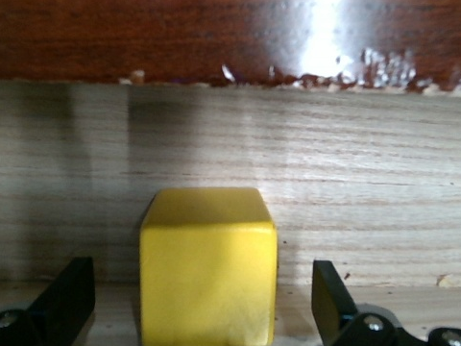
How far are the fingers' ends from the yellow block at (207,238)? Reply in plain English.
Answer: The Euclidean distance from the gripper fingertips to the yellow block is 39 millimeters.
